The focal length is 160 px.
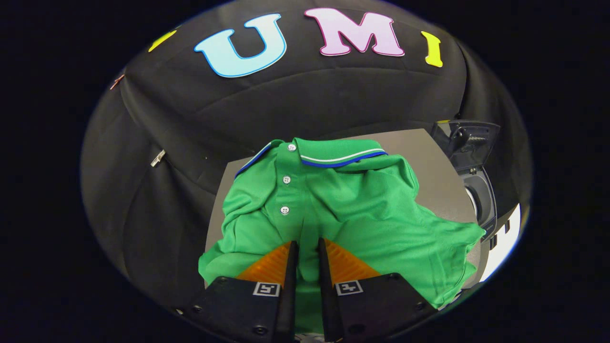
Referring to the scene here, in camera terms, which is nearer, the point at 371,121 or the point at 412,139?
the point at 412,139

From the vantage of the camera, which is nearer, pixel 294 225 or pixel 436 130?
pixel 294 225

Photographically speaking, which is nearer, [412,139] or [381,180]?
[381,180]

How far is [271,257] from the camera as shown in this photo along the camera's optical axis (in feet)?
0.35

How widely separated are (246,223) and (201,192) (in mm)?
858

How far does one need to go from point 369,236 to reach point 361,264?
1.60 inches

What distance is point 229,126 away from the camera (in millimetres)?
613

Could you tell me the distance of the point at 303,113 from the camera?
61.6 centimetres

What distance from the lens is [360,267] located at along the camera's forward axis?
3.38 inches

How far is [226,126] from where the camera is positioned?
60.7 centimetres

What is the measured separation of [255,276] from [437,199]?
0.24 m

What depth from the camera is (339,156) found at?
183mm

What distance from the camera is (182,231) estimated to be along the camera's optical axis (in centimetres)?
62.3

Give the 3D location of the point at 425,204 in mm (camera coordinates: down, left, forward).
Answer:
(40, -158, 165)

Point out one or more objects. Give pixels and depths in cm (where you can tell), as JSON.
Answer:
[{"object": "green polo shirt", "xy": [361, 210], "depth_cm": 14.6}, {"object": "washing machine", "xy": [478, 190]}, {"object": "counter", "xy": [428, 157], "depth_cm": 20.2}]

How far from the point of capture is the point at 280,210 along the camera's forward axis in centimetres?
16.6

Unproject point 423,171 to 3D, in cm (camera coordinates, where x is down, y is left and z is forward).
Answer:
(-1.1, -17.5, 19.1)

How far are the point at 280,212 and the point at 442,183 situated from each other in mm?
236
